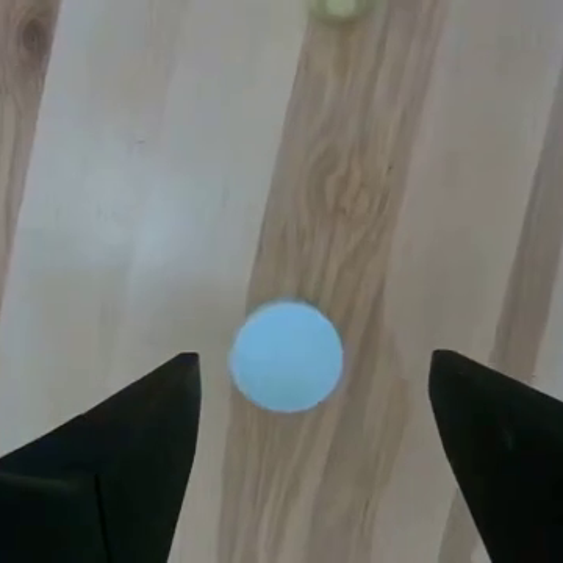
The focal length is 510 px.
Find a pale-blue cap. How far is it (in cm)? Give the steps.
Position in the image: (286, 358)
Edges: (229, 356), (341, 356)
Span in the image = 341 - 229 = 112 px
Physical span: about 2.7 cm
Depth = focal length * physical span / span in the image = 510 * 2.7 / 112 = 12.3 cm
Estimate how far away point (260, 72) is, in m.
0.178
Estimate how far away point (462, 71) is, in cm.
17.6
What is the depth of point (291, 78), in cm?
17.8
